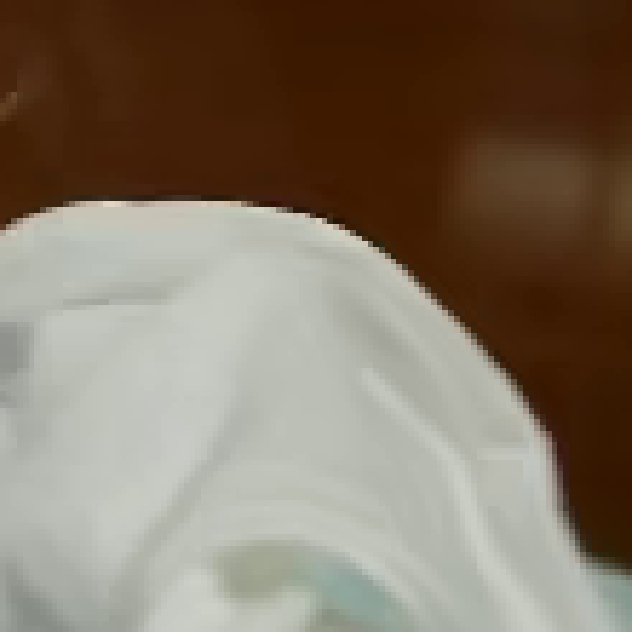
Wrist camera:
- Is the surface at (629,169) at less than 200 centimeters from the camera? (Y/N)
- Y
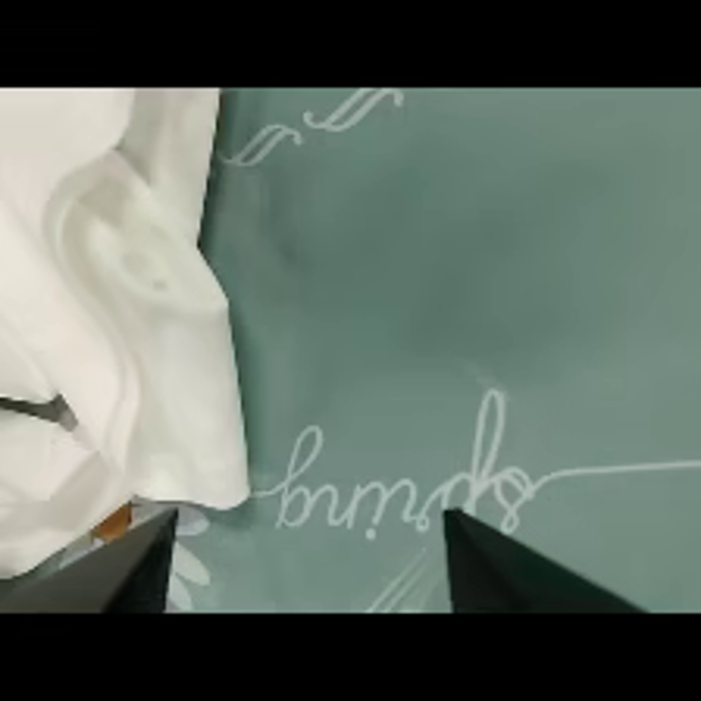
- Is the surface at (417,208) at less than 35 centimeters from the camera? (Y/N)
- Y
